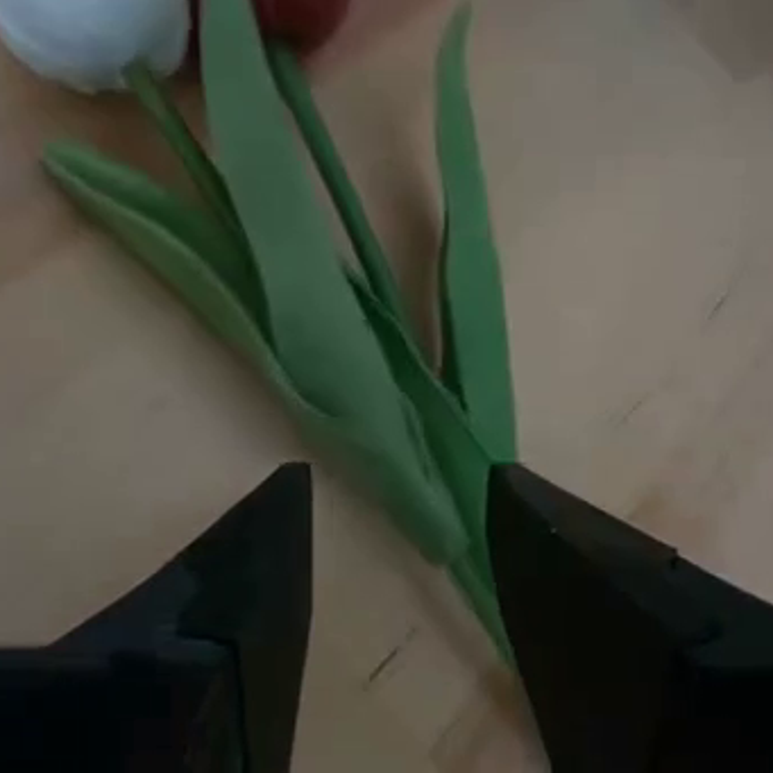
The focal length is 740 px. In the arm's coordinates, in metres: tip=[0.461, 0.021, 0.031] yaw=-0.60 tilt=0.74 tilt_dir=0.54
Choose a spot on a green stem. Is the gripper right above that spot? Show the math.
Green stem: pixel (379, 366)
Spot straight below the gripper: (343, 518)
Gap right in the image ≈ -0.001 m
Gap up in the image ≈ 0.024 m
Image right, in the arm's axes = (cos(yaw), sin(yaw)) = (cos(-0.60), sin(-0.60)) = (0.825, -0.565)
Image up, in the arm's axes = (-sin(yaw), cos(yaw)) = (0.565, 0.825)
Move = gap right × image right + gap up × image up = -0.001 × (0.825, -0.565) + 0.024 × (0.565, 0.825) = (0.013, 0.020) m
New position = tip + move = (0.461, 0.021) + (0.013, 0.020) = (0.474, 0.041) m
Distance to move = √(0.013² + 0.020²) = 0.024 m
Lined up (within 0.02 m)? 0.024 ≥ 0.02, so no
